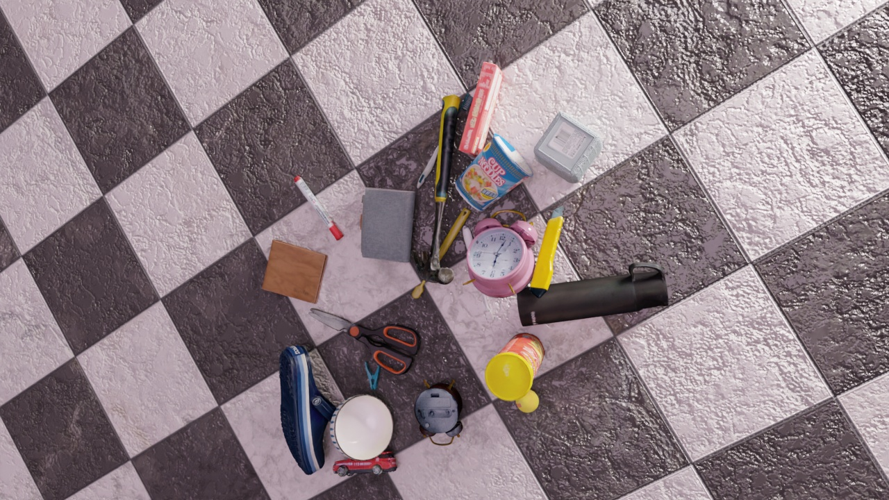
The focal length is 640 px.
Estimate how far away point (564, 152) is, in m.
1.00
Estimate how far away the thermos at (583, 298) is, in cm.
107.0
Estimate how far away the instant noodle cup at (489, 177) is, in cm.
109.3
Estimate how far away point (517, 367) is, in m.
1.00
